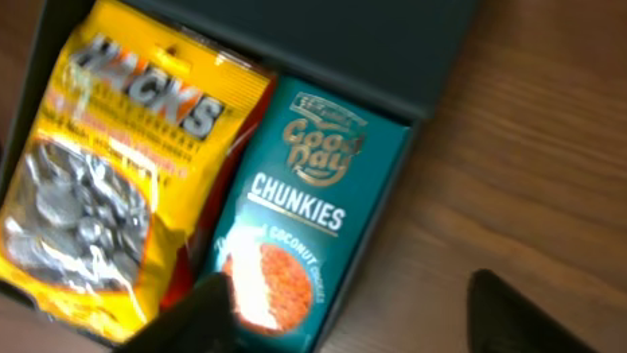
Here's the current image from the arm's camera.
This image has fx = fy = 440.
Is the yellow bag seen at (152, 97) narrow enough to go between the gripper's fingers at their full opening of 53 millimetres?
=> no
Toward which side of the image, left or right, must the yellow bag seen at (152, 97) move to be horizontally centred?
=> right
